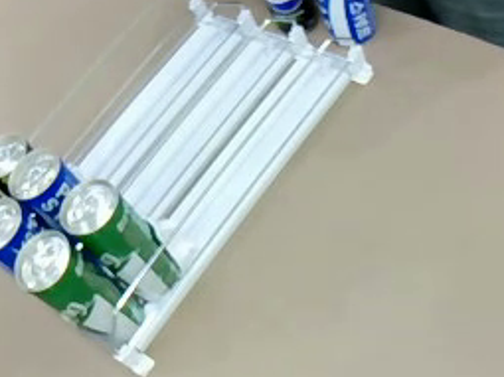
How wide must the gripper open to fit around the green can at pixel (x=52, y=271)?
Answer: Around 4.8 centimeters, I'd say.
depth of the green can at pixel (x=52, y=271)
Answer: The camera is 53.4 centimeters from the green can at pixel (x=52, y=271).
